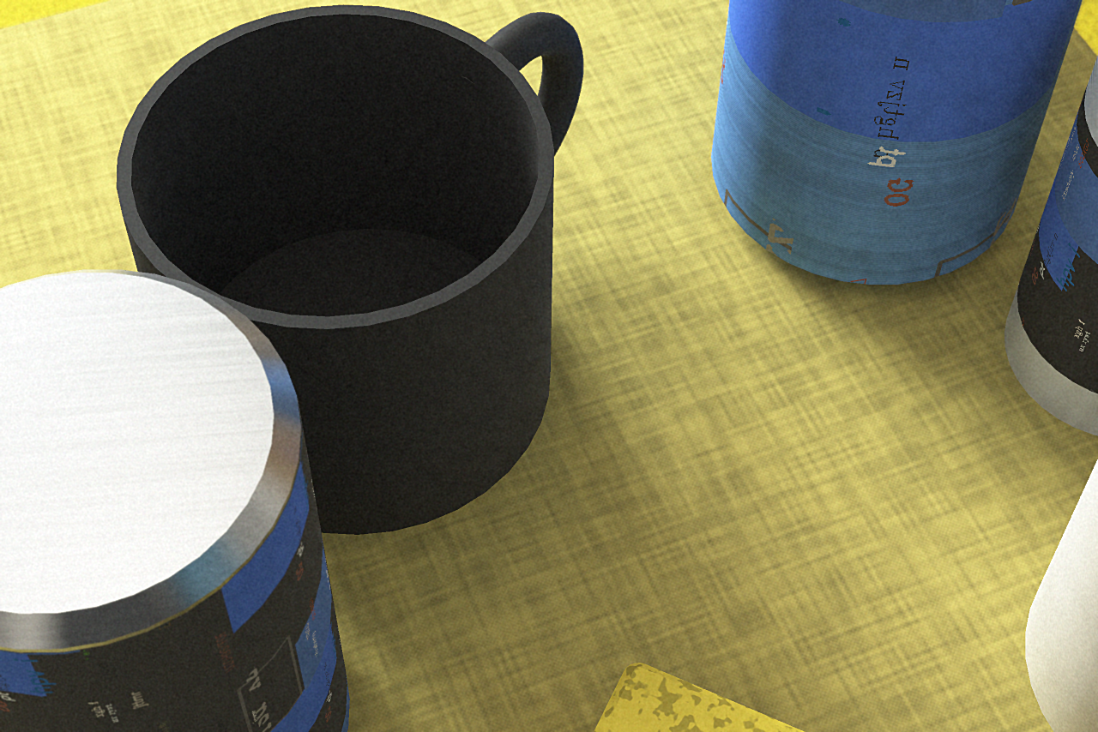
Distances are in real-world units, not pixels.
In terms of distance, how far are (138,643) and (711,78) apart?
10.60 inches

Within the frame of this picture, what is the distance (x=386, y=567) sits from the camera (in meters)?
0.408

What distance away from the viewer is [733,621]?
40.1 cm

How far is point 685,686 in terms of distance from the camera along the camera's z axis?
0.361m

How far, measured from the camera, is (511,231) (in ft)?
1.414

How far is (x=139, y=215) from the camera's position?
38.0cm

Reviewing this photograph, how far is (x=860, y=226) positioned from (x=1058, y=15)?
68mm

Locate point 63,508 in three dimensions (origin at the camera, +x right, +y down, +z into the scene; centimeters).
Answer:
(-7.6, 2.2, 28.8)

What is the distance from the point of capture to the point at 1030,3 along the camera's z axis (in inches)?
14.97

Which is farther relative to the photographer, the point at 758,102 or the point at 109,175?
the point at 109,175

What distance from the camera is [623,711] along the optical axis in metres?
0.358

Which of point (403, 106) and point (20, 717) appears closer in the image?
point (20, 717)

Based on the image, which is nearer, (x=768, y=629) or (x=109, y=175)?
(x=768, y=629)

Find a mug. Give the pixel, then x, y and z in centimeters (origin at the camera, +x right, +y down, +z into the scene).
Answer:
(368,219), at (-4.5, -3.7, 45.7)

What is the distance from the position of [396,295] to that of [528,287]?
7.6 cm

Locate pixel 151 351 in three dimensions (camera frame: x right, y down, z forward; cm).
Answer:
(-6.6, -0.2, 30.6)

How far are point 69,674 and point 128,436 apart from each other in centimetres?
3.9

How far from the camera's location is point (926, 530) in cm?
41.5
